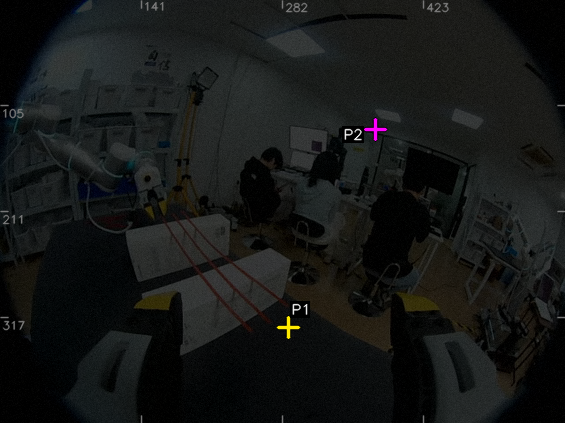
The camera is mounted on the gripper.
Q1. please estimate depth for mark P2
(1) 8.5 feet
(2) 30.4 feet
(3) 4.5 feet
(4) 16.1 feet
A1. 4

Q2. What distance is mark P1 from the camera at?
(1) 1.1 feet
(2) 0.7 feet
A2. 1

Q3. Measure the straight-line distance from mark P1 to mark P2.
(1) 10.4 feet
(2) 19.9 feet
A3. 2

